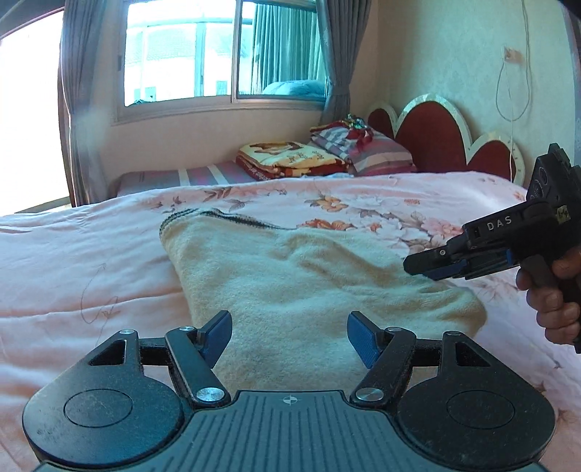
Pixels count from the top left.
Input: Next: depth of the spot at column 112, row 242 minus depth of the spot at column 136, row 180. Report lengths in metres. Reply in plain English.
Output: I'd say -1.18 m.
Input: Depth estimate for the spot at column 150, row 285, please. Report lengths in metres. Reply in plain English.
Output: The spot at column 150, row 285 sits about 0.28 m away.
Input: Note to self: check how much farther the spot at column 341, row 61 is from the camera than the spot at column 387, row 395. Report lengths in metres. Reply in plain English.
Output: 1.74 m.
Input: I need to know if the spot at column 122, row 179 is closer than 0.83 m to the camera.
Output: No.
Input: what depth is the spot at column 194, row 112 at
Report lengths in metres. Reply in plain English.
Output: 1.68 m from the camera.
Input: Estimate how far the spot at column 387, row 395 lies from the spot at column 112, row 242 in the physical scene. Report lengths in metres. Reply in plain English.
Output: Roughly 0.42 m.
